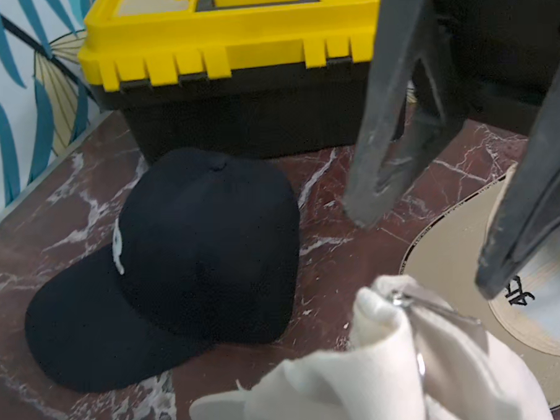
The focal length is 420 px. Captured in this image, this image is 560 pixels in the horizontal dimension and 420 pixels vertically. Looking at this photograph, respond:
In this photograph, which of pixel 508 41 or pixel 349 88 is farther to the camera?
pixel 349 88

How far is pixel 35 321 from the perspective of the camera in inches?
16.98

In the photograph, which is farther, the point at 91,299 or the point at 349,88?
the point at 349,88

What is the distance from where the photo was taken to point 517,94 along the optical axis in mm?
146

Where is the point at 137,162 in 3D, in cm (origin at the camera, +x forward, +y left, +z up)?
(61.2, 17.2, 5.8)

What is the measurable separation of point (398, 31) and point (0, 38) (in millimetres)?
603

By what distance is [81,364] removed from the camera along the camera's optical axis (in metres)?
0.408

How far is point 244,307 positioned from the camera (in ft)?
1.219

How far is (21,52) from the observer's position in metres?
0.629

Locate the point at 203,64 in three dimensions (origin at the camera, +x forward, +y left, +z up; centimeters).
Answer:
(46.6, 7.2, 14.2)

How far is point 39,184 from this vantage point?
2.022ft

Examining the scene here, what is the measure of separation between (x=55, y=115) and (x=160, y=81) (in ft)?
0.904

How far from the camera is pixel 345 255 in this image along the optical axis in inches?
17.48

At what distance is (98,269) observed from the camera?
46.1 centimetres

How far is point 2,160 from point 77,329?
0.293m

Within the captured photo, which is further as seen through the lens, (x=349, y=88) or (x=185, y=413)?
(x=349, y=88)

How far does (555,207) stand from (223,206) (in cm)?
28.3

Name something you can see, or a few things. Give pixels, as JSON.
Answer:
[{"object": "metal buckle", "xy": [408, 299]}]
